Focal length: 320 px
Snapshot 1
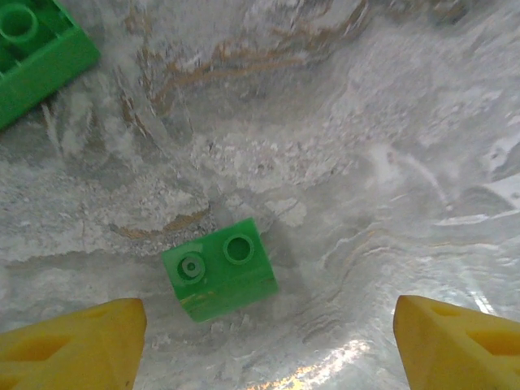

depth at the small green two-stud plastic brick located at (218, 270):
9.9cm
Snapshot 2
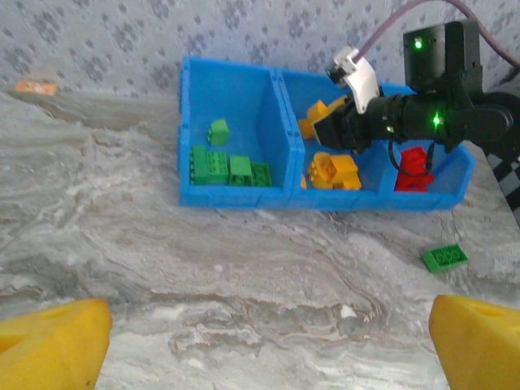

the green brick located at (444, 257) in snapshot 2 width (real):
3.6cm
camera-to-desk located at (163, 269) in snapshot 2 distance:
40.2cm
